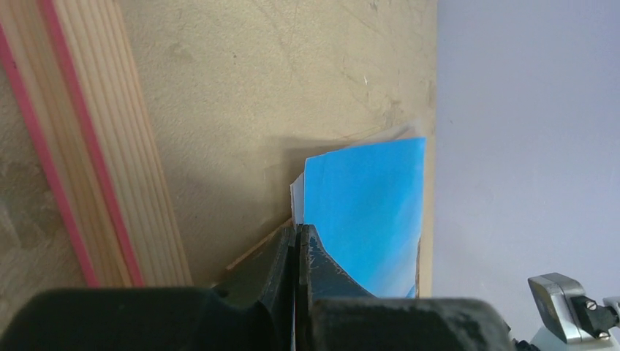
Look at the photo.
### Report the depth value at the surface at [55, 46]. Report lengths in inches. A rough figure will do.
about 3 in

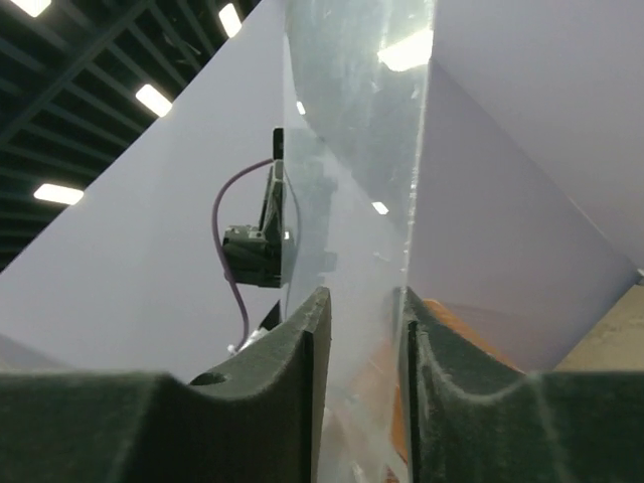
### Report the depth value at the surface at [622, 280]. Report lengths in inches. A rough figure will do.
about 33 in

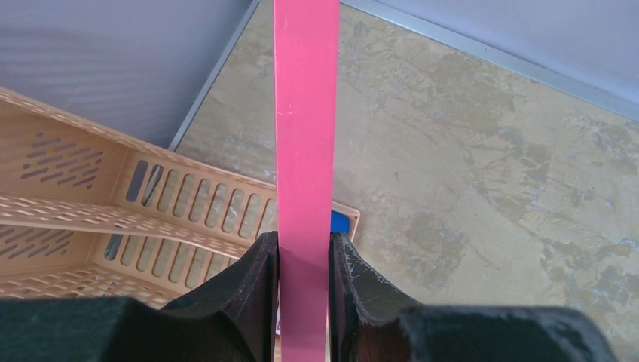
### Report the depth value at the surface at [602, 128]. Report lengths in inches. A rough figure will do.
about 15 in

